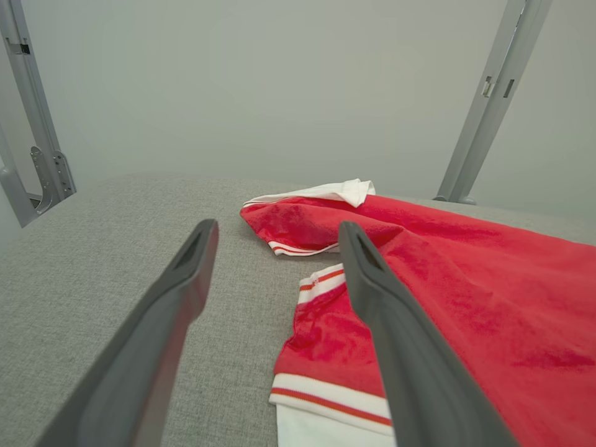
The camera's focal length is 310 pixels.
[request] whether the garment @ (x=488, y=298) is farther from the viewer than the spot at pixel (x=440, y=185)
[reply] No.
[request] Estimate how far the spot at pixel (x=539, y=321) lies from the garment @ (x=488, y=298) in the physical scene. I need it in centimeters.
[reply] Roughly 4.1 cm.
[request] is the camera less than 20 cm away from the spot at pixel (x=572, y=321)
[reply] No.
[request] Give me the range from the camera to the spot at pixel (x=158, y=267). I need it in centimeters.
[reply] Roughly 25.6 cm.
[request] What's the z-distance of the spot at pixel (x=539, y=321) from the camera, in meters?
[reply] Roughly 0.238 m.
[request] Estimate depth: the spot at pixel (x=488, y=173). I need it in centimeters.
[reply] Roughly 71.1 cm.
